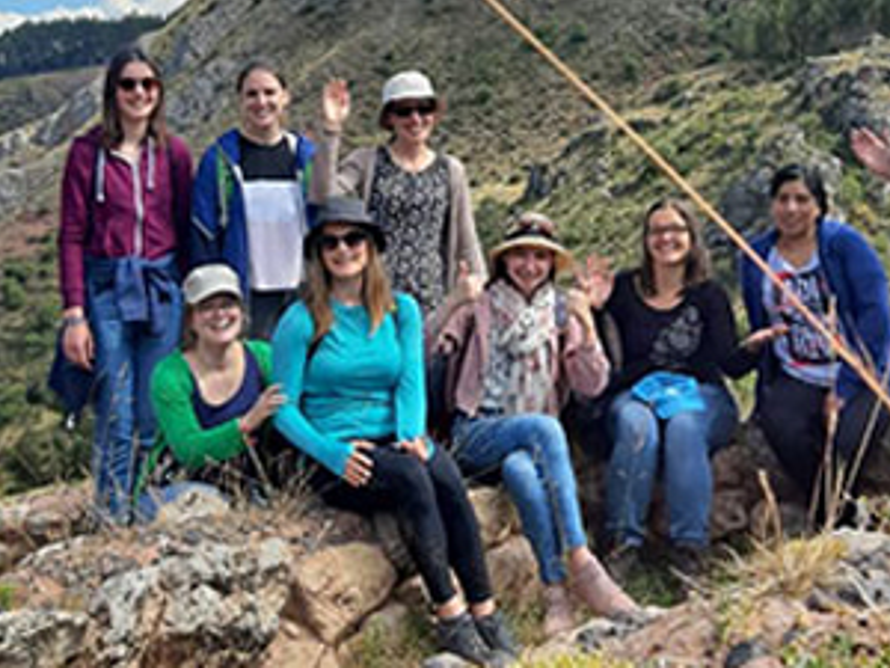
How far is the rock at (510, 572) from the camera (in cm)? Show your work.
Edges: (515, 535), (532, 598)
Physical size ≈ 36.3 cm
Size in pixels = √((532 − 515)² + (598 − 535)²) = 65 px
Focal length ≈ 1050 px
Distance = focal length × physical size / size in pixels = 1050 × 36.3 / 65 = 586.4 cm
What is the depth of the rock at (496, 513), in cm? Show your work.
Edges: (483, 485), (501, 544)
Physical size ≈ 33.8 cm
Size in pixels = √((501 − 483)² + (544 − 485)²) = 62 px
Distance = focal length × physical size / size in pixels = 1050 × 33.8 / 62 = 572.4 cm
